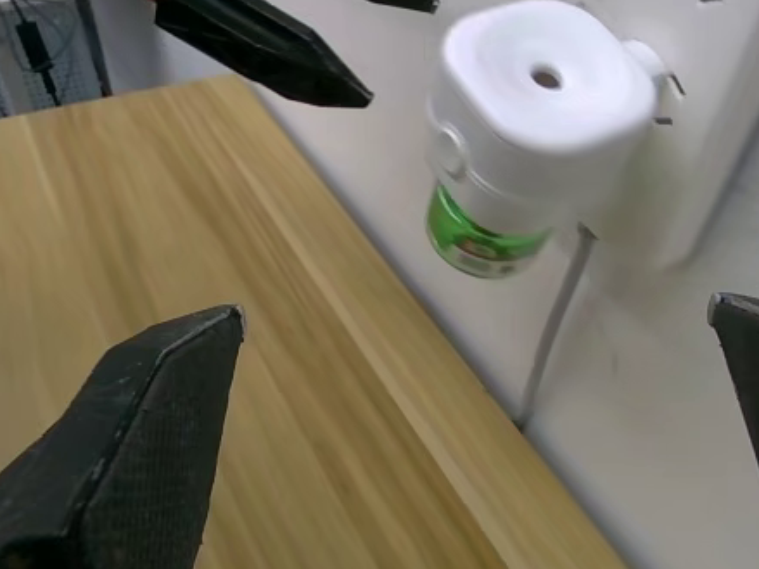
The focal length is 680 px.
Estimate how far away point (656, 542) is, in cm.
32.9
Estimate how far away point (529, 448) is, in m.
0.371
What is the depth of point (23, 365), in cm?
39.4
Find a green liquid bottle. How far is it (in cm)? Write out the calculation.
Position in the image: (483, 253)
Opposite edges: (427, 218), (529, 261)
Size in the image = √((529 - 427)² + (261 - 218)²) = 111 px
Actual size ≈ 3.6 cm
Distance from the camera = focal length · actual size / size in the image = 680 · 3.6 / 111 = 22.1 cm
